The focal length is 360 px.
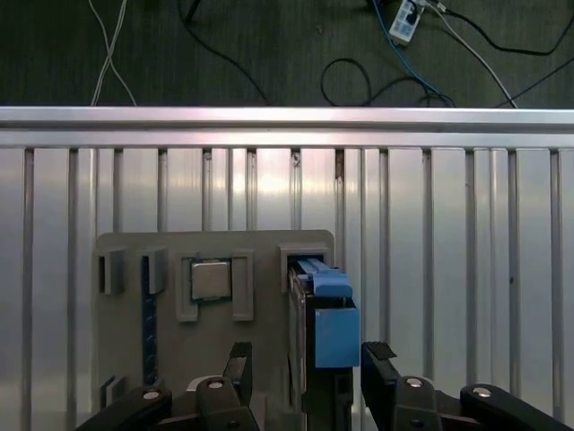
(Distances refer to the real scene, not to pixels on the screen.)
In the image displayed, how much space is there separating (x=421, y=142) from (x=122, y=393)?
340 mm

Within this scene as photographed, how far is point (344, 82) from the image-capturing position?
1.17 metres

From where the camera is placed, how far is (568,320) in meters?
0.32

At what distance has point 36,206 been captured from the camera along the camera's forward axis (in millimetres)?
317

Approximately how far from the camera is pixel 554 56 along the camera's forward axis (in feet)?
3.96

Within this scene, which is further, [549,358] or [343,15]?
[343,15]

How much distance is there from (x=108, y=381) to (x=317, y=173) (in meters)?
0.25

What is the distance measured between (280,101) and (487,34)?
74.5 cm

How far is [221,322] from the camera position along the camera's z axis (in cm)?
30.7

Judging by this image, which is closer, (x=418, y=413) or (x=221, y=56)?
(x=418, y=413)

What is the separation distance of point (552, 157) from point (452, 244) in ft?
0.41

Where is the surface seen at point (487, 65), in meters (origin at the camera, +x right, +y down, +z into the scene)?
(0.687, -0.523, 1.194)

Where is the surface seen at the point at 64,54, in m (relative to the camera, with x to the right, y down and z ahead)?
(-0.732, -0.547, 1.167)

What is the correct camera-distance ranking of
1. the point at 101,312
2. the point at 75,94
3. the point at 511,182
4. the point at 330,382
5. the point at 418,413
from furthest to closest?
1. the point at 75,94
2. the point at 511,182
3. the point at 101,312
4. the point at 330,382
5. the point at 418,413

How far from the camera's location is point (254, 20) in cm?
116.7

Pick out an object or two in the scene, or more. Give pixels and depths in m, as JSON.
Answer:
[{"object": "disk", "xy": [324, 311], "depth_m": 0.160}, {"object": "slatted table", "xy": [448, 225], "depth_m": 0.324}, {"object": "chip", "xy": [212, 279], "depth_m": 0.300}, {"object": "grey tray", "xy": [260, 250], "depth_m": 0.309}, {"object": "blue strip", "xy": [149, 323], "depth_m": 0.292}]

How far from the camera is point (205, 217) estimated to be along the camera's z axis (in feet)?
1.05

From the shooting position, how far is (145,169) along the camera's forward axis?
319mm
